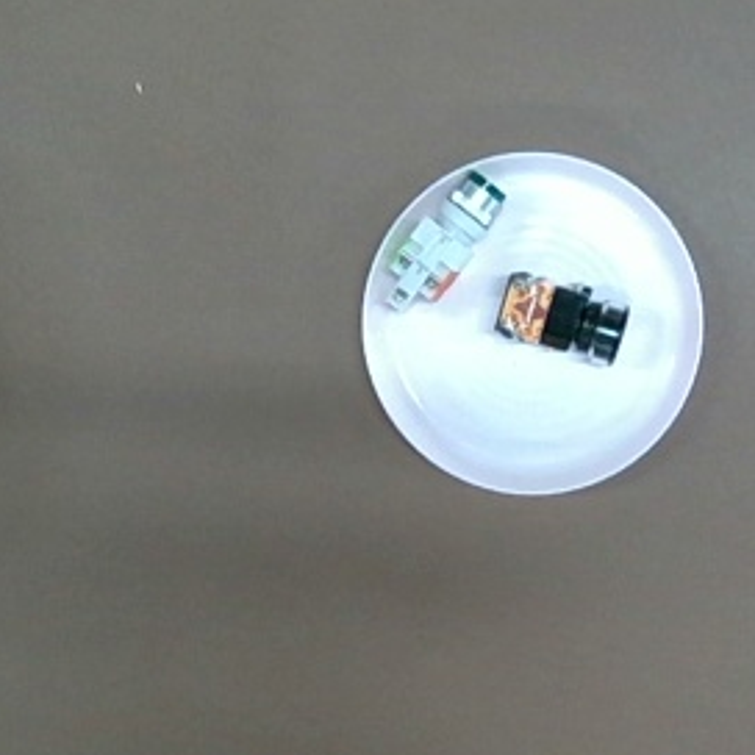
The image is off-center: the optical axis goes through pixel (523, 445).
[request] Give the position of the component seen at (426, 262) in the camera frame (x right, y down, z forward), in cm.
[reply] (-5.0, -9.5, 55.9)
